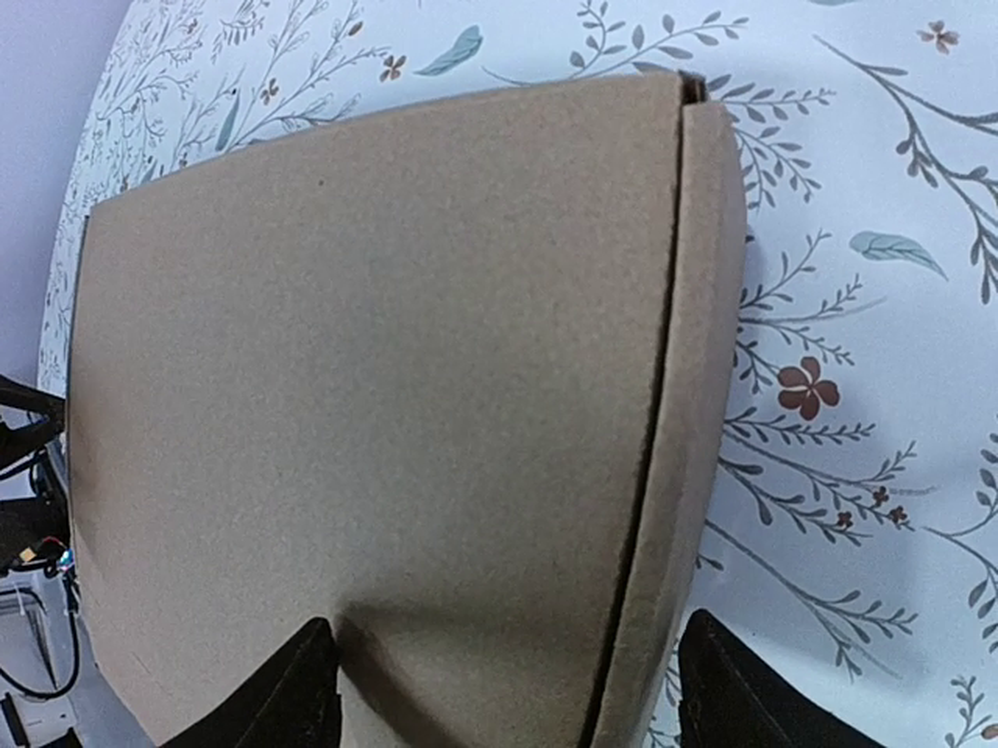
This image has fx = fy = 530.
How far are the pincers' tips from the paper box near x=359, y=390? 56 millimetres, roughly.
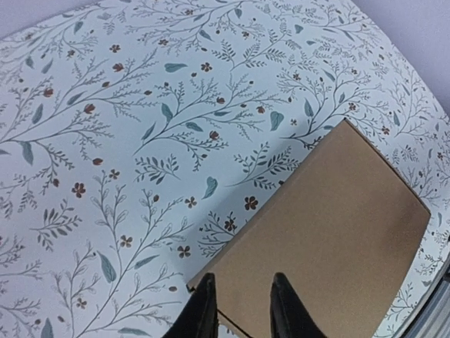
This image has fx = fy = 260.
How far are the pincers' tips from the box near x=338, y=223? 183 millimetres, roughly.
